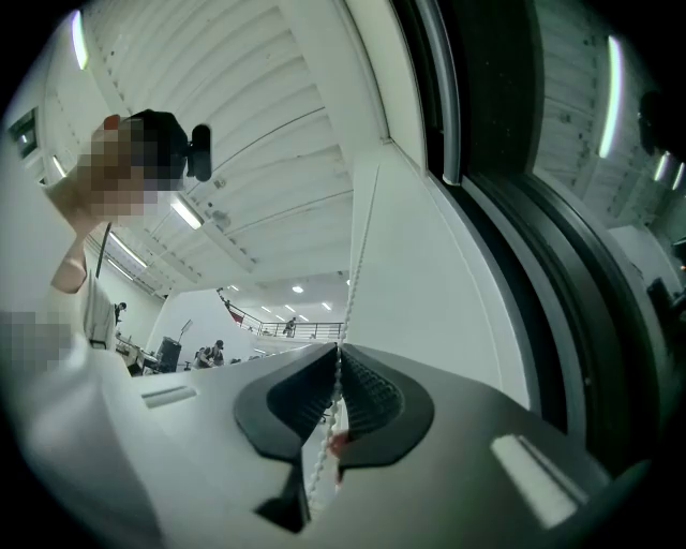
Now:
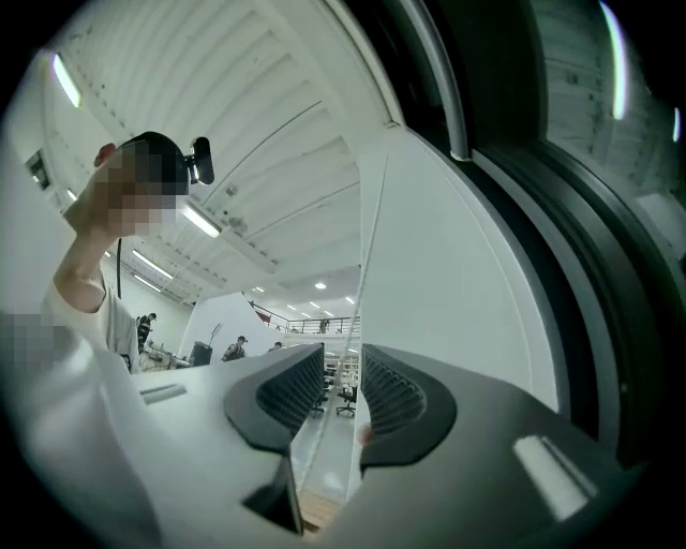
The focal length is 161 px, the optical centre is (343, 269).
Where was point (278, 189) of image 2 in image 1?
[267, 187]
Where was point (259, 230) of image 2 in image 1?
[243, 226]
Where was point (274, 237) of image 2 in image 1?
[257, 235]
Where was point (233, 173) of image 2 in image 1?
[224, 165]
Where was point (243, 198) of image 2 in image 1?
[231, 193]
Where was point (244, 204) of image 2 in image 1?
[231, 198]
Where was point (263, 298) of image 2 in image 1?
[237, 297]
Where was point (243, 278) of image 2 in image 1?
[220, 274]
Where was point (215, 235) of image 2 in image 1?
[197, 226]
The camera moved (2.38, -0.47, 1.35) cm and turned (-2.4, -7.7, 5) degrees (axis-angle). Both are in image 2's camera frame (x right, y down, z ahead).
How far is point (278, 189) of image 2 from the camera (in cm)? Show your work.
Same point in image 1: (267, 187)
Lens distortion: too large to triangulate
Estimated depth ≈ 136.4 cm
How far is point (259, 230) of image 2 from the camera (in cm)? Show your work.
Same point in image 1: (243, 226)
Lens distortion: too large to triangulate
Estimated depth ≈ 180.9 cm
